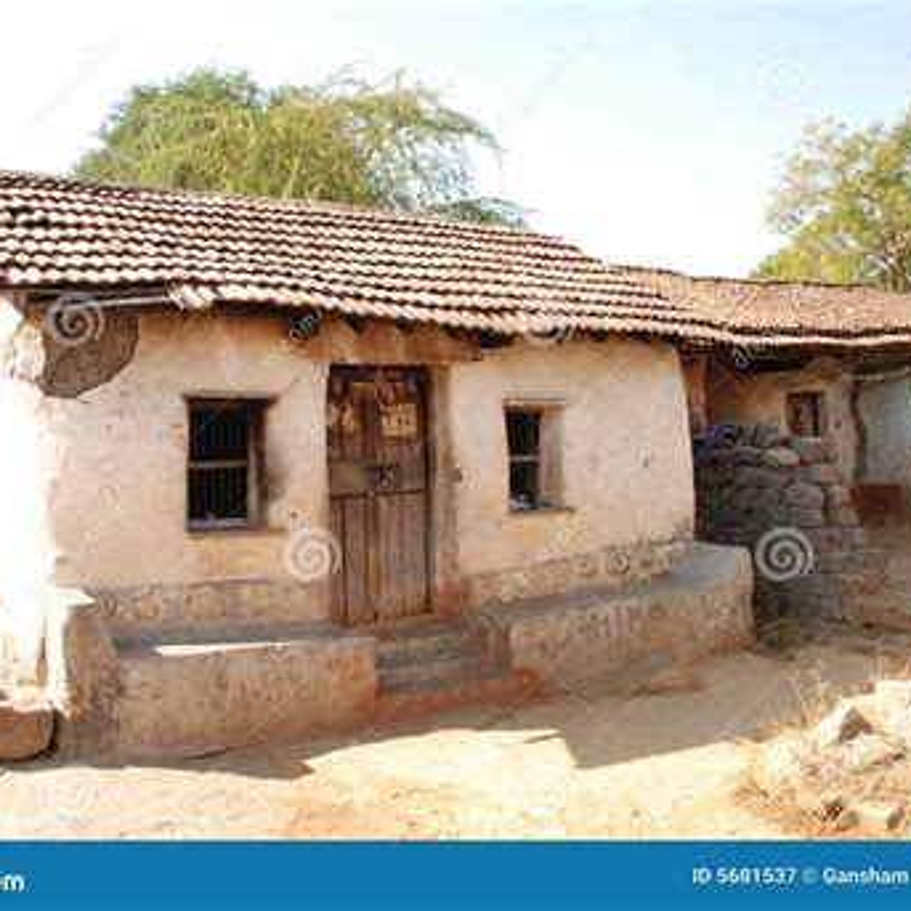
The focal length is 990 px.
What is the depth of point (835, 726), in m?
5.668
